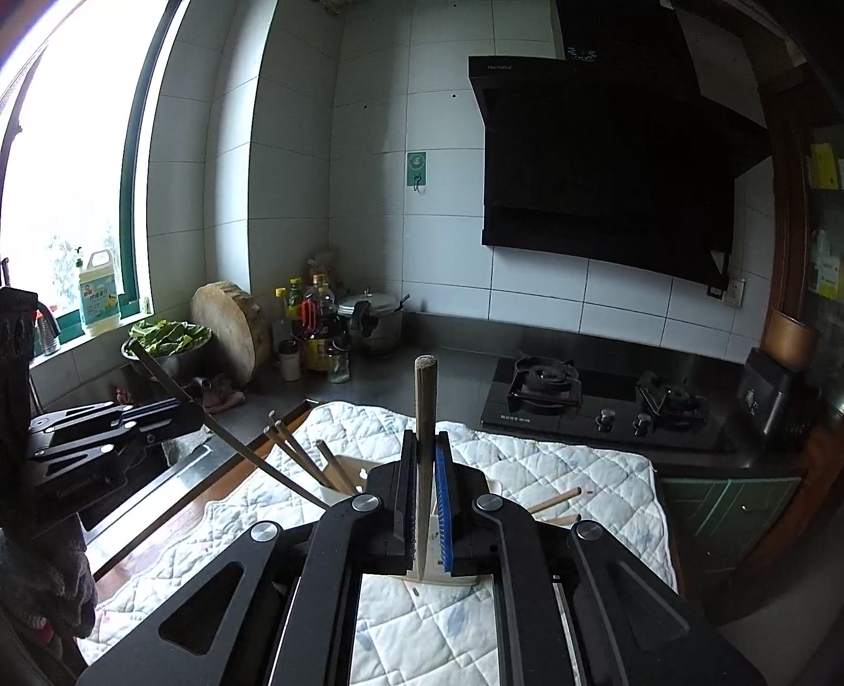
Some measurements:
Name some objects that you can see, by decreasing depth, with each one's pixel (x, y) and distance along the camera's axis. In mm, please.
1. metal pot: [373, 321]; 989 mm
2. glass jar: [338, 372]; 896 mm
3. glass jar: [289, 354]; 868 mm
4. black gas stove: [548, 397]; 813 mm
5. metal pot: [181, 367]; 666 mm
6. bowl of green vegetables: [179, 348]; 630 mm

